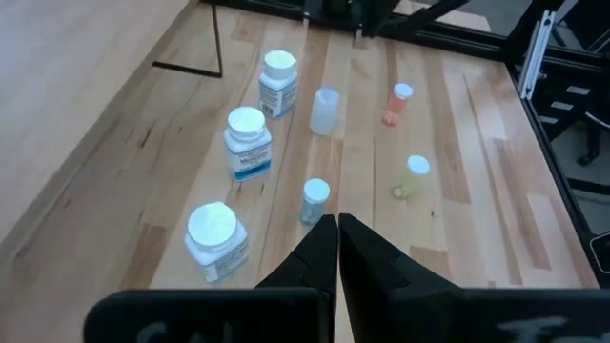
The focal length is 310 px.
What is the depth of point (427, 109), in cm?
51.1
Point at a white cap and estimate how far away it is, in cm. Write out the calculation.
Position in the image: (316, 190)
Endpoints: (304, 191), (329, 191)
Size in the image = 329 - 304 = 25 px
True size ≈ 2.5 cm
Distance from the camera = focal length × true size / size in the image = 310 × 2.5 / 25 = 31.0 cm
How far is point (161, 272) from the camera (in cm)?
30.7
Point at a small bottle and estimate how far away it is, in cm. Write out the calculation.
Position in the image: (246, 134)
Endpoints: (226, 146), (270, 140)
Size in the image = √((270 - 226)² + (146 - 140)²) = 44 px
True size ≈ 4.9 cm
Distance from the camera = focal length × true size / size in the image = 310 × 4.9 / 44 = 34.5 cm
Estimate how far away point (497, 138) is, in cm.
49.3
